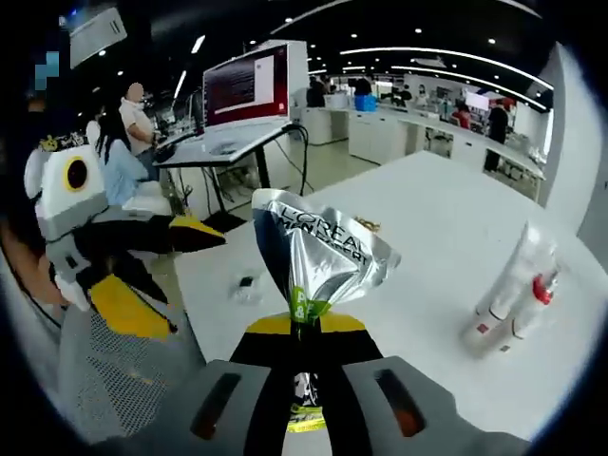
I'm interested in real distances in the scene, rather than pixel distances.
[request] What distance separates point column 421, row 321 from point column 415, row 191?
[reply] 41.9 cm.
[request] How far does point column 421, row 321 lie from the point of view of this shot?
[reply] 23.0 cm.
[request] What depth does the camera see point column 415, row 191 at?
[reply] 53.3 cm.
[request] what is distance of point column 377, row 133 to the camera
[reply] 242.8 cm.
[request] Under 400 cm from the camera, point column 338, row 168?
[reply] Yep.
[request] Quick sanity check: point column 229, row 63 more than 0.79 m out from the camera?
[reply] Nope.
